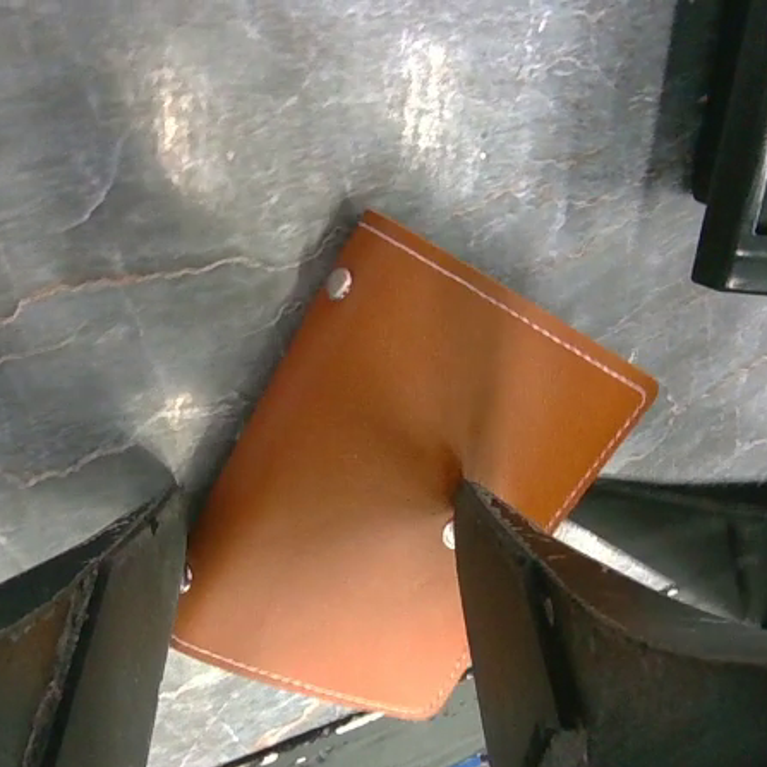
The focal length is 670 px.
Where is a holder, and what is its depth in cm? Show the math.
Pixel: (419, 429)
Endpoints: (282, 686), (515, 294)
Apparent size = sqrt((515 - 282)^2 + (686 - 294)^2) = 456 px
Physical size ≈ 10.6 cm
Depth = focal length * physical size / apparent size = 670 * 10.6 / 456 = 15.6 cm
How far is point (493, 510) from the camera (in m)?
0.124
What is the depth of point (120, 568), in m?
0.098
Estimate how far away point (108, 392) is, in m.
0.132
